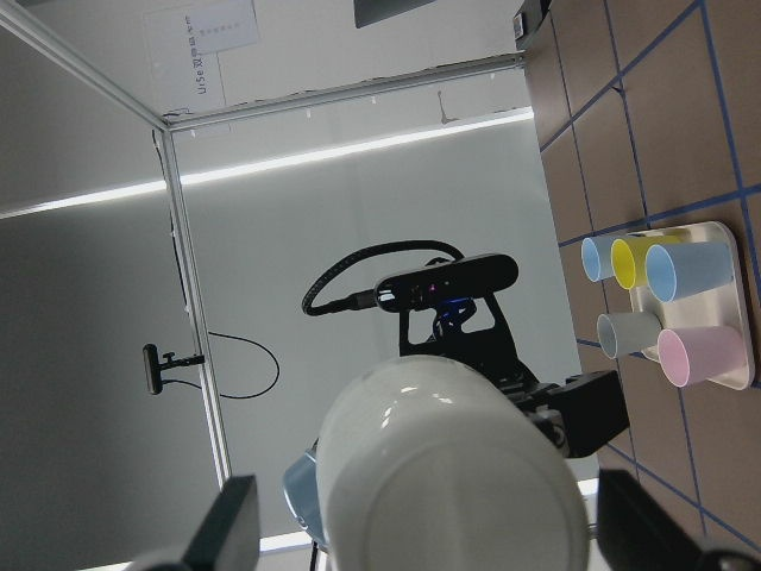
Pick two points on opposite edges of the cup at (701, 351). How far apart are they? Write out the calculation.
Physical span ≈ 6.4 cm
Opposite edges: (699, 328), (705, 378)
Span in pixels = √((705 - 699)² + (378 - 328)²) = 50 px
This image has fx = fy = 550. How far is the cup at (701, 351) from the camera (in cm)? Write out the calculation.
Distance = focal length · physical span / span in pixels = 550 · 6.4 / 50 = 70.4 cm
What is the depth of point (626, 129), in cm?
90.6
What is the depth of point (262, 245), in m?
2.33
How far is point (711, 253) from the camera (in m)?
0.69
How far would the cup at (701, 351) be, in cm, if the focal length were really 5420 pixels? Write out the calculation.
Distance = focal length · physical span / span in pixels = 5420 · 6.4 / 50 = 693.8 cm
